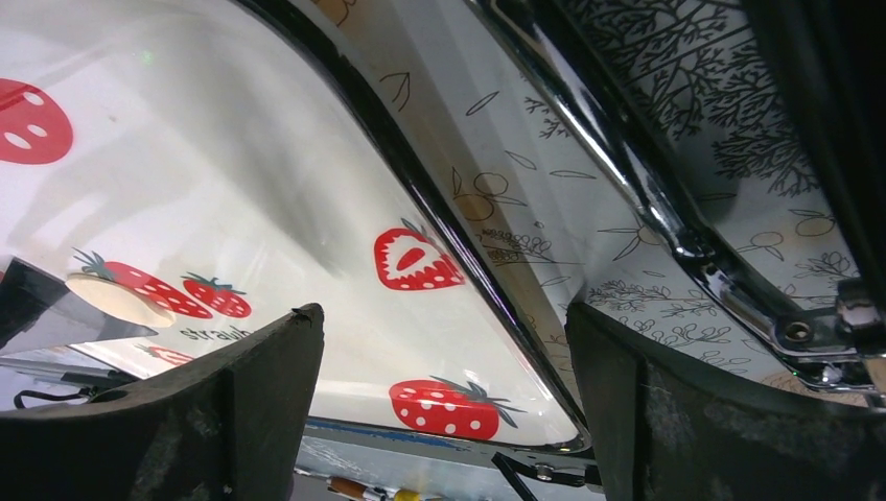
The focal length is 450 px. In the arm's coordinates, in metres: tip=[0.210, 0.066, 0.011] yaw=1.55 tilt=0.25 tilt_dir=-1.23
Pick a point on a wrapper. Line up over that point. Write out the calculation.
Wrapper: at (114, 296)
Spot straight below the gripper: (449, 293)
Offset right in the picture ≈ -0.185 m
Offset up in the picture ≈ -0.075 m
Picture right, in the arm's axes = (cos(yaw), sin(yaw)) = (cos(1.55), sin(1.55)) = (0.021, 1.000)
Picture up, in the arm's axes = (-sin(yaw), cos(yaw)) = (-1.000, 0.021)
Move = offset right × picture right + offset up × picture up = -0.185 × (0.021, 1.000) + (-0.075) × (-1.000, 0.021) = (0.071, -0.187) m
New position = tip + move = (0.210, 0.066) + (0.071, -0.187) = (0.281, -0.121) m
Distance to move = √(0.071² + (-0.187)²) = 0.200 m
Lined up before moving (within 0.02 m)? 0.200 ≥ 0.02, so no
